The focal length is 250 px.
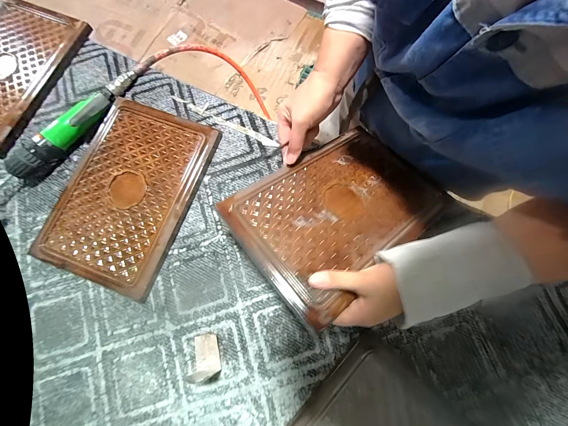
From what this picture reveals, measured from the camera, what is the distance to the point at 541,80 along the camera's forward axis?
173mm

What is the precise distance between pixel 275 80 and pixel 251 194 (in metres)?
1.310

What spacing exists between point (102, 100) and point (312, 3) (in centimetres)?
164.7

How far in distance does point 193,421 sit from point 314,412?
0.586ft

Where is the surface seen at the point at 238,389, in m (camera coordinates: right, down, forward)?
(-0.067, 0.264, 0.375)

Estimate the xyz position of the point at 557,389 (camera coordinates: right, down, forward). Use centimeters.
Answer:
(39.7, 25.6, 36.5)

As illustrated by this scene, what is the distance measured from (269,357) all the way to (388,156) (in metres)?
0.379

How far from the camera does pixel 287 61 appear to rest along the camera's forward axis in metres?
1.458

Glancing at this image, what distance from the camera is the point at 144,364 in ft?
1.272

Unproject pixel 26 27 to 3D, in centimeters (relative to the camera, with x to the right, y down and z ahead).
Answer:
(-54.1, -39.1, 52.9)

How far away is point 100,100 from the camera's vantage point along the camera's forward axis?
0.459m

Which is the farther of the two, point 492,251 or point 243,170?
point 243,170

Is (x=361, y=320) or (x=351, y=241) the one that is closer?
(x=361, y=320)

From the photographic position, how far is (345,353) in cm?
37.9

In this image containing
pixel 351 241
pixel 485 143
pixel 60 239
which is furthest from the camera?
pixel 60 239

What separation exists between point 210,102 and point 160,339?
42.3 cm

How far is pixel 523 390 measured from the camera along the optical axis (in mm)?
367

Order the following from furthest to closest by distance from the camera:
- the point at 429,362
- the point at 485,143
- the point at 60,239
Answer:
the point at 60,239, the point at 429,362, the point at 485,143

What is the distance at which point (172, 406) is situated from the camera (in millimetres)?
374

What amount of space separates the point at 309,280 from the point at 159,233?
265 mm

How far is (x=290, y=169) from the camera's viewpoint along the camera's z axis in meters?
0.393

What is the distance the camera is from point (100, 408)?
375 mm

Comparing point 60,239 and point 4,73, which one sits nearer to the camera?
point 60,239
